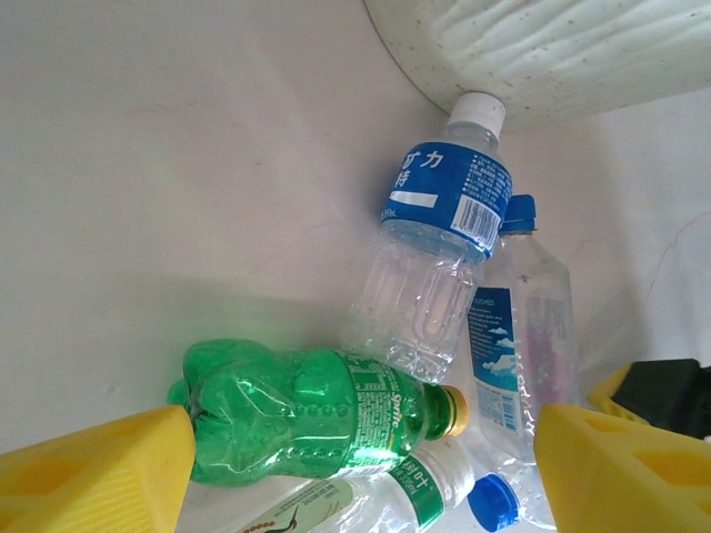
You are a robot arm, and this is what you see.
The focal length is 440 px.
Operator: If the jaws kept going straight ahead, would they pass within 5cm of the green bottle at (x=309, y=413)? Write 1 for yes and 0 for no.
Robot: 0
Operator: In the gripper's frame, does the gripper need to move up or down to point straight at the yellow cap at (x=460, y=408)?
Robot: Down.
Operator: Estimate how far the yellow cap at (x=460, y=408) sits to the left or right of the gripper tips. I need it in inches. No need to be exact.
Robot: 2in to the right.
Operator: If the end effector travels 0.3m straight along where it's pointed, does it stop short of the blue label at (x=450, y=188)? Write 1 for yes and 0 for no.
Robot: 0
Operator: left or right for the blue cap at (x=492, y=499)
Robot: Right.
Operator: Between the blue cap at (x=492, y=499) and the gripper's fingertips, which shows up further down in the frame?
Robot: The blue cap at (x=492, y=499).
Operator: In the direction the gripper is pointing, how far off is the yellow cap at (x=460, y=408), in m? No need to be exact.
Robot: About 0.12m.
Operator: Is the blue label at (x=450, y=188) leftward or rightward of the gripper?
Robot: Right.
